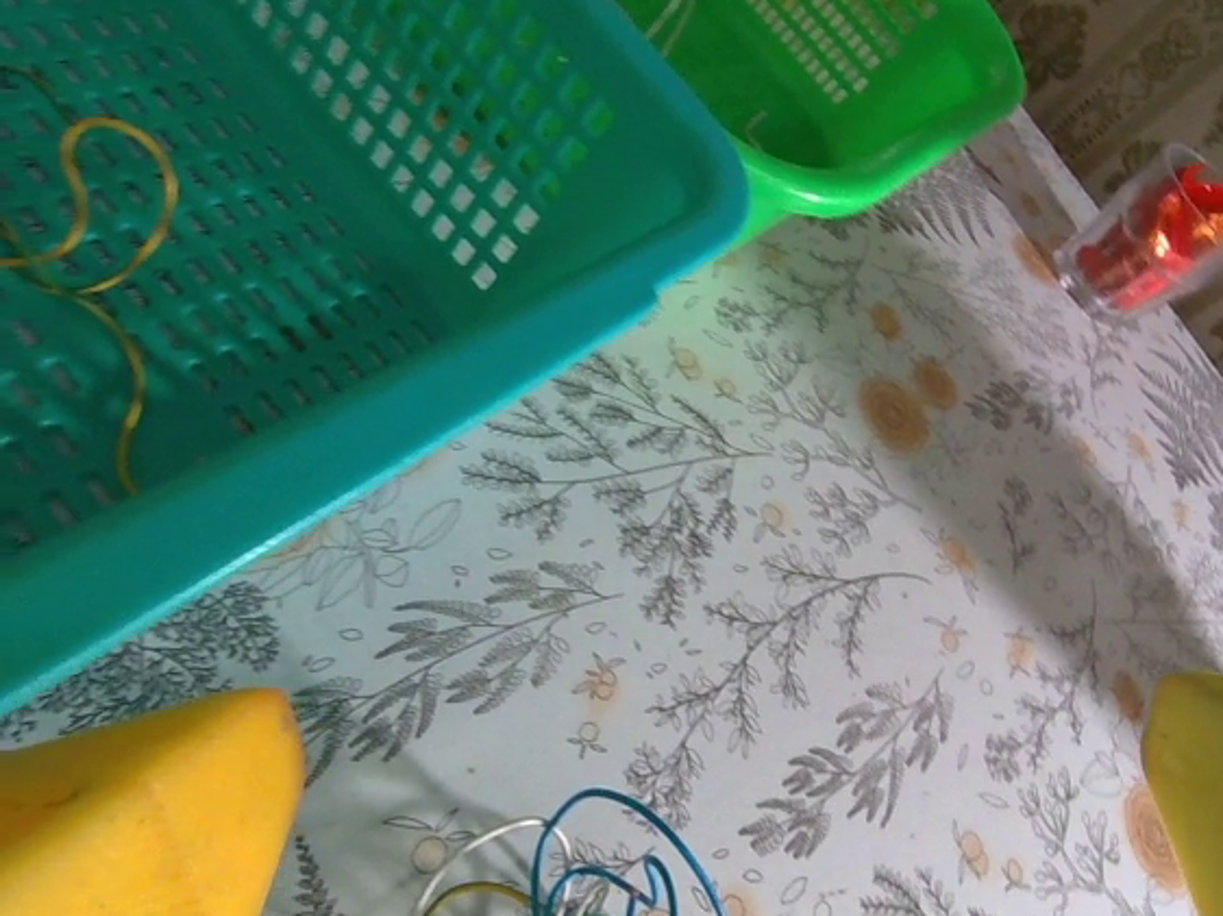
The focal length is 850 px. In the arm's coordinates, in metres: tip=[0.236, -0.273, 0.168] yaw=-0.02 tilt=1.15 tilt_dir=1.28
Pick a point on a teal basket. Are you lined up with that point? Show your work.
Teal basket: pixel (438, 388)
Spot straight below the gripper: (395, 884)
Offset right in the image ≈ -0.031 m (measured in the arm's xy plane; from this camera angle, the point appears right of the landing spot)
Offset up in the image ≈ 0.063 m
Image right, in the arm's axes = (cos(yaw), sin(yaw)) = (cos(-0.02), sin(-0.02)) = (1.000, -0.020)
Image up, in the arm's axes = (-sin(yaw), cos(yaw)) = (0.020, 1.000)
Move = offset right · image right + offset up · image up = -0.031 · (1.000, -0.020) + 0.063 · (0.020, 1.000) = (-0.030, 0.064) m
New position = tip + move = (0.236, -0.273) + (-0.030, 0.064) = (0.206, -0.209) m
Length of the move = √((-0.030)² + 0.064²) = 0.071 m
Lined up (within 0.02 m)? 0.071 ≥ 0.02, so no
